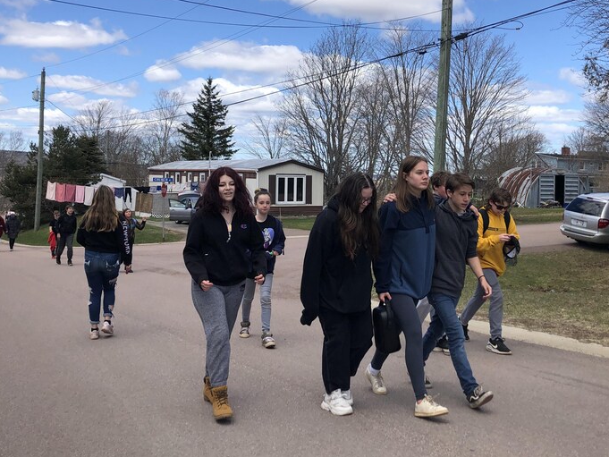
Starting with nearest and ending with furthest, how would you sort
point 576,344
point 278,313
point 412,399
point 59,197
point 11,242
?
point 412,399, point 576,344, point 278,313, point 11,242, point 59,197

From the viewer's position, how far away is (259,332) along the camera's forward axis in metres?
7.81

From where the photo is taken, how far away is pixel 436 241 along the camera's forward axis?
485 centimetres

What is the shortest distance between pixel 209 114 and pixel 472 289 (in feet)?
200

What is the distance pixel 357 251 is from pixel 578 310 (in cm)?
562

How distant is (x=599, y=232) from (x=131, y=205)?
104 ft

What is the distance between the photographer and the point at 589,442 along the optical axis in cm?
406

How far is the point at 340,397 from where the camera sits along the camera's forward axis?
4.63 m

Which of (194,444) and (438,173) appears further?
(438,173)

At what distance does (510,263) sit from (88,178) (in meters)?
41.6

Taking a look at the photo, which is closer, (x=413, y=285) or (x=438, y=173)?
(x=413, y=285)

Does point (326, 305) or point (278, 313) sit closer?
point (326, 305)

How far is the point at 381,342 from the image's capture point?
15.0 feet

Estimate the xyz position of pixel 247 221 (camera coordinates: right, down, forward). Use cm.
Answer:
(-45, -6, 492)

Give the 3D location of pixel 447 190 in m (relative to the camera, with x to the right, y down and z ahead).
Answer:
(1.20, -0.31, 5.12)

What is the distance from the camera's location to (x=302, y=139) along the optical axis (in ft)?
147

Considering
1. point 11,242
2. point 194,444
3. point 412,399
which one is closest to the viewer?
point 194,444

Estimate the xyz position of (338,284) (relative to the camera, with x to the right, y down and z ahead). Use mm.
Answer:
(249, 410, 4499)

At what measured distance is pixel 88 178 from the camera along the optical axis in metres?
44.2

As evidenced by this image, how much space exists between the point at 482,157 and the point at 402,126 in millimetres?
5180

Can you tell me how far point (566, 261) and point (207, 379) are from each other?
1311 cm

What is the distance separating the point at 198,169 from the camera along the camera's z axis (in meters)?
46.8

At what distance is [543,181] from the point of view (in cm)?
4870
